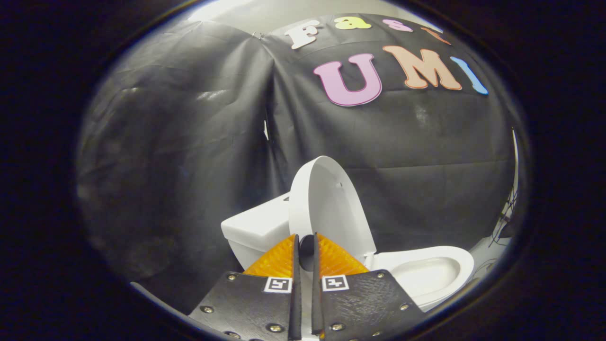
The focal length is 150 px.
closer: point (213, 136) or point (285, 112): point (213, 136)
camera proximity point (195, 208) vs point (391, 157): point (195, 208)
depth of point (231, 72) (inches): 21.3
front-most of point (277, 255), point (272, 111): point (277, 255)
